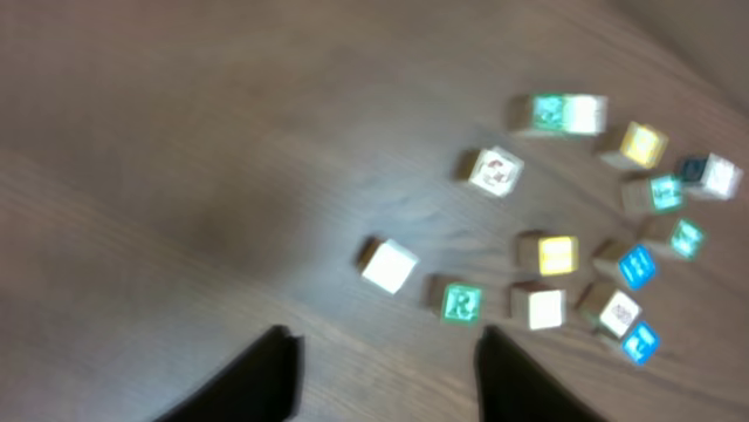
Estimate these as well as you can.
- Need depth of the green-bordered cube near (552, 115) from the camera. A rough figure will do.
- 0.31 metres.
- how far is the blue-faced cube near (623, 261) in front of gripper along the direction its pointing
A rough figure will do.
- 0.21 metres.
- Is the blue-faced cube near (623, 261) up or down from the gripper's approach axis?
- Down.
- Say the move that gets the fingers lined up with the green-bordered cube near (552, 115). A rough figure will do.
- Right by 0.14 metres / up by 0.01 metres.
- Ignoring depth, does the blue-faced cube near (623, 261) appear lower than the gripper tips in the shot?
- No.
